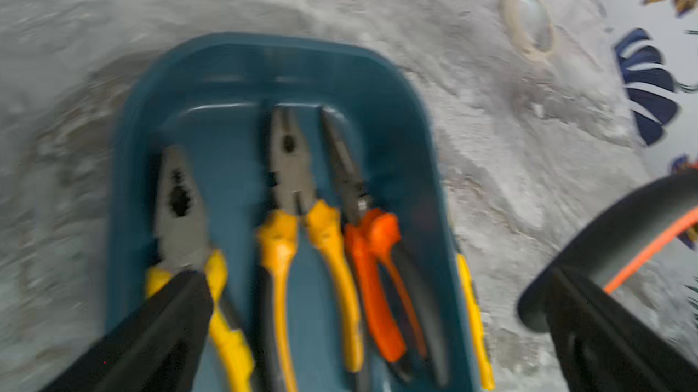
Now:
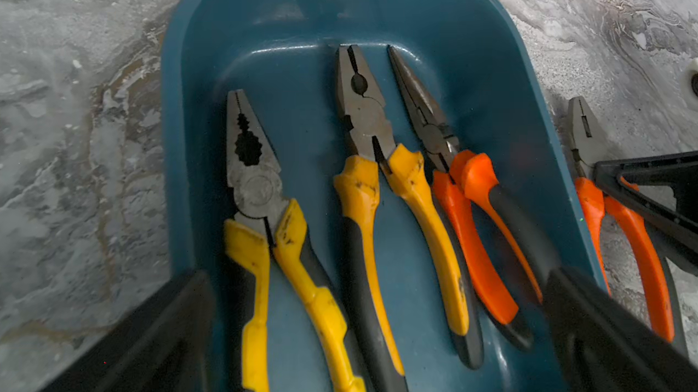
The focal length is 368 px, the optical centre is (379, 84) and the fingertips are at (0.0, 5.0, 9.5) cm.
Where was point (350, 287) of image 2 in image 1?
[259, 330]
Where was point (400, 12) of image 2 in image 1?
[333, 81]
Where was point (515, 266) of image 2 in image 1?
[404, 314]
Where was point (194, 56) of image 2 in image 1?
[144, 117]
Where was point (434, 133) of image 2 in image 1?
[350, 192]
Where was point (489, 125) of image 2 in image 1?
[398, 186]
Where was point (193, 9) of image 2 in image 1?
[153, 81]
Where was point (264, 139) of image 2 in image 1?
[196, 192]
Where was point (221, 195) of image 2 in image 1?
[147, 244]
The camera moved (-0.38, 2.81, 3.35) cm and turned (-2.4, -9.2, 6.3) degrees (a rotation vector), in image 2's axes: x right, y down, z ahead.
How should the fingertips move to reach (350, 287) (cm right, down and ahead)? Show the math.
Match in image 1: (259, 330)
Lens distortion: small, but non-square pixels can throw off triangulation
Estimated depth ≈ 16.6 cm
Right of the camera ≈ -1.3 cm
Down from the camera ≈ 8.6 cm
Offset = (right, down, depth) - fingertips = (-1.3, 8.6, 16.6) - (0.0, 5.0, 9.5) = (-1.3, 3.6, 7.1) cm
Between the fingers? no
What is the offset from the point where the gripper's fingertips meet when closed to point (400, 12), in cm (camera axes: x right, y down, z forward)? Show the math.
Match in image 1: (333, 81)
Lens distortion: small, but non-square pixels can throw off triangulation
Estimated depth ≈ 20.3 cm
Right of the camera ≈ 1.2 cm
Down from the camera ≈ -3.7 cm
Offset = (right, down, depth) - fingertips = (1.2, -3.7, 20.3) - (0.0, 5.0, 9.5) = (1.2, -8.7, 10.8) cm
Between the fingers? no
